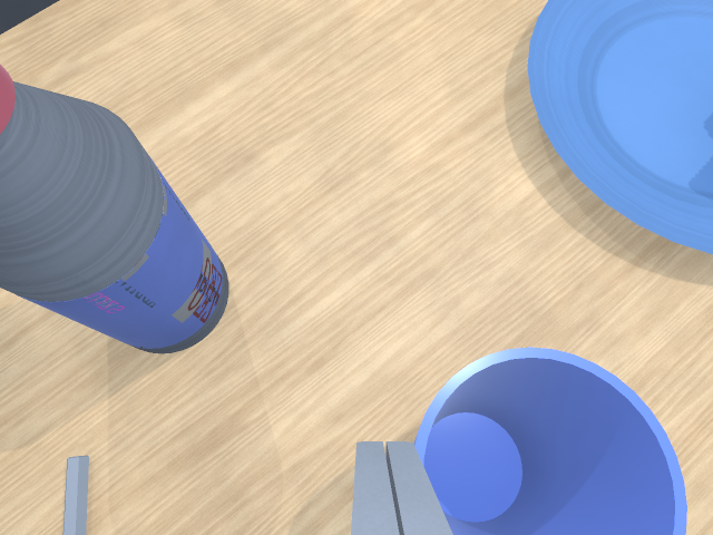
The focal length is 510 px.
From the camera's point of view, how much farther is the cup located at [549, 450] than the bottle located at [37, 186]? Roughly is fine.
83 mm
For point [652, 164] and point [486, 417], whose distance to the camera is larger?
point [652, 164]
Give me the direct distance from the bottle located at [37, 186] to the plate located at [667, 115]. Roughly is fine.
301 mm
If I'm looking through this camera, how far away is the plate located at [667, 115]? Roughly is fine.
285 mm
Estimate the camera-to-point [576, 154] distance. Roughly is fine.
261 mm
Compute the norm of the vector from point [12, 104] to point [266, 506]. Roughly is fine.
184 mm
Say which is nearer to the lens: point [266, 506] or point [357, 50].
point [266, 506]
